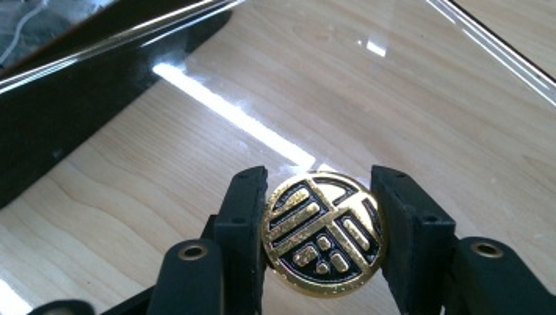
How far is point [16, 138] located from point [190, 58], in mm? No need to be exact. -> 115 millimeters
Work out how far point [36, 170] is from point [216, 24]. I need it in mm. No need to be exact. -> 153 millimeters
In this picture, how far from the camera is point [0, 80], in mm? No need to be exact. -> 152 millimeters
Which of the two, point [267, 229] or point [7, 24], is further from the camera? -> Point [7, 24]
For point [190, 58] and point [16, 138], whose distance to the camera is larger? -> Point [190, 58]
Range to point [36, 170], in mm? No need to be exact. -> 189 millimeters
